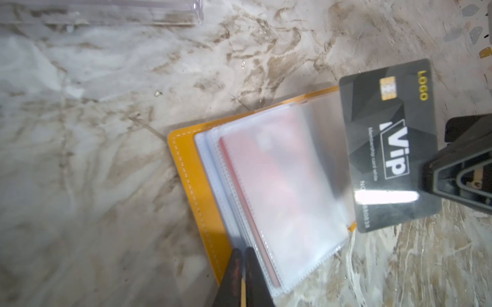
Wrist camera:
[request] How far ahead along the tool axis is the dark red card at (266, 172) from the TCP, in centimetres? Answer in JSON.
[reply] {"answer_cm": 2.9}
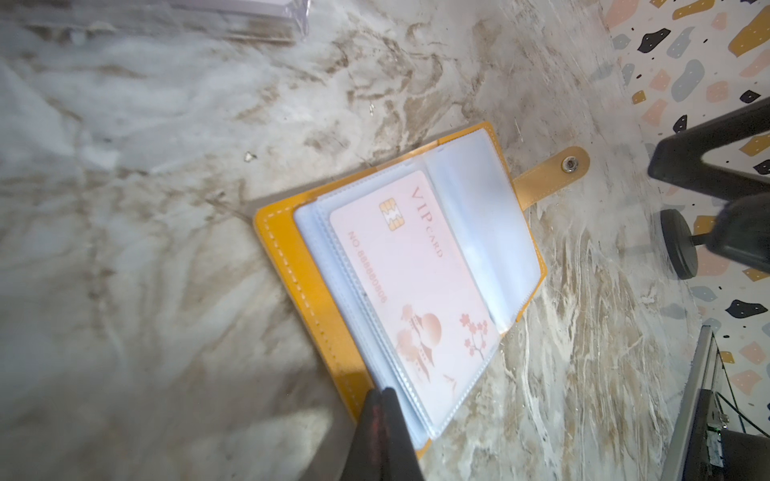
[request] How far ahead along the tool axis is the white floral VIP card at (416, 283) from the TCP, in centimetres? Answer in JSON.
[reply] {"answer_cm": 3.1}
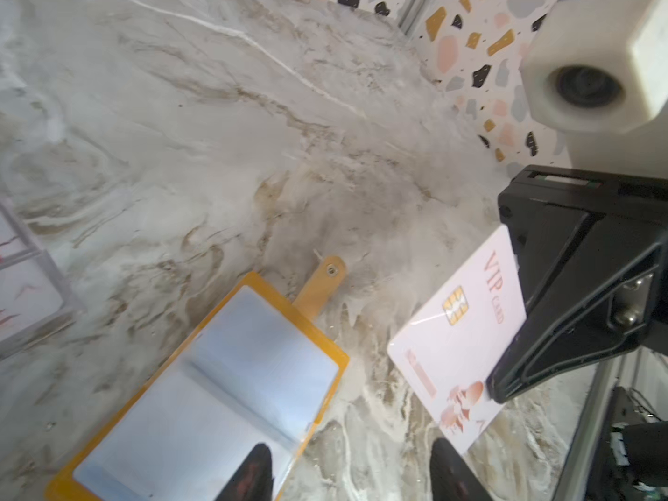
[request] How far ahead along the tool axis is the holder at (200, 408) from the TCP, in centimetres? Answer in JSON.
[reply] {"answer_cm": 7.6}
